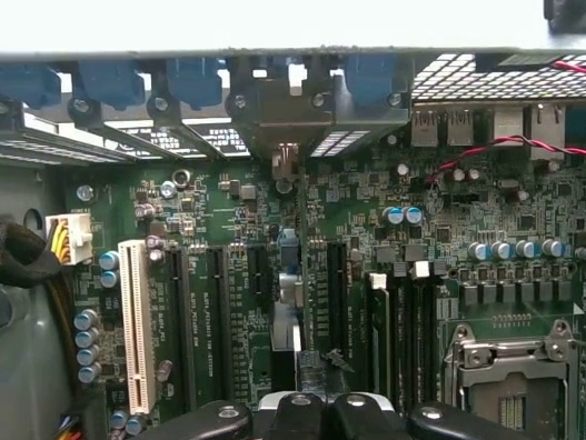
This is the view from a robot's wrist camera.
[request] How distant is the surface at (545, 282) from the surface at (324, 260) (inches)? Reply in plain English.
[reply] Roughly 4.7 inches.
[request] How far is it from the surface at (90, 332) over to the surface at (383, 413) (inches)? Reply in plain English.
[reply] I'd say 6.8 inches.
[request] Let me know the depth of the surface at (383, 413). (in inches) Reply in plain English.
[reply] I'd say 4.0 inches.
[request] From where the camera is, is the surface at (366, 401) the more distant one compared to the surface at (189, 357)? Return a boolean.
[reply] False
